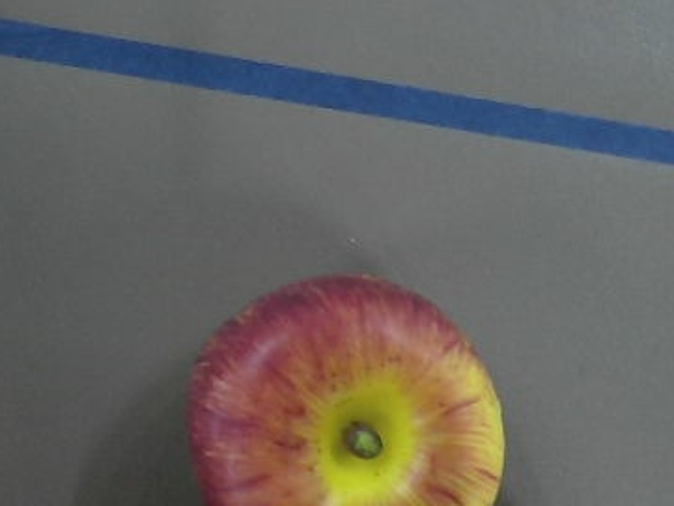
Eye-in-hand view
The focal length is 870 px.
Query: Which one is more in the foreground, the point at (170, 116) or the point at (316, 379)?
Result: point at (316, 379)
Query: What distance is the point at (641, 426) from the camera at, in inches? Just the number.
Result: 9.4
Query: Could you tell me how far apart the point at (107, 146) and the point at (170, 116) really are, in inches? Just the number.
Result: 0.7
Query: How far into the scene is the point at (650, 277), counting from the camera, in inches? Just the number.
Result: 9.5
Query: Tell me how far into the scene the point at (211, 73) sits, measured from the camera. Measure in inches. Just the number.
Result: 9.1
Query: What depth would a depth sensor at the camera report for the point at (107, 146), in inches? Just the number.
Result: 9.0
Query: What's the length of the vector from the point at (641, 426) to the point at (316, 379), in inches? Just the number.
Result: 4.4
